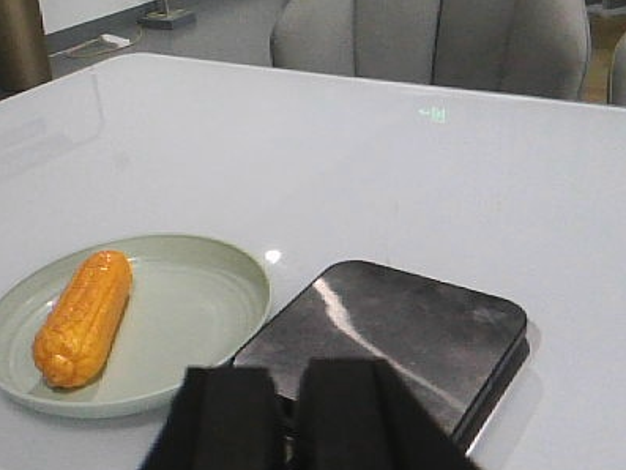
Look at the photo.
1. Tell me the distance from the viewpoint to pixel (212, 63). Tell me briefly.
Looks like 1.110 m.
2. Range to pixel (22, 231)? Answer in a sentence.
That's 0.693 m.
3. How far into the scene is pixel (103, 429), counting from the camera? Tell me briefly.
Somewhere near 0.463 m.
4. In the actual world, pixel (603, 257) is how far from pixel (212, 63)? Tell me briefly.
Close to 0.685 m.
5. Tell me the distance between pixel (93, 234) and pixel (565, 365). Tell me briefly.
0.405 m
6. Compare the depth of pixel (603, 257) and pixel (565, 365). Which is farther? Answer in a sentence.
It would be pixel (603, 257).
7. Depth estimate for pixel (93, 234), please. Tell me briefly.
0.680 m.
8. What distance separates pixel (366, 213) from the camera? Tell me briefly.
Depth: 0.676 m.
